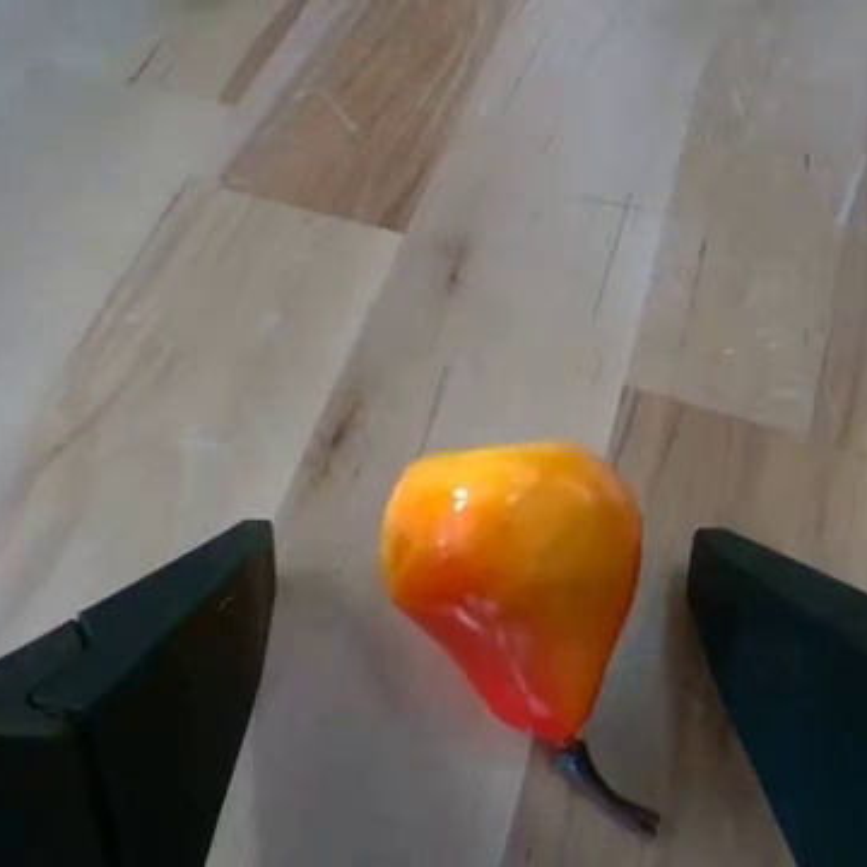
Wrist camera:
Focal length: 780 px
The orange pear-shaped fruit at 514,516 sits 2.5 cm from the gripper's fingertips.
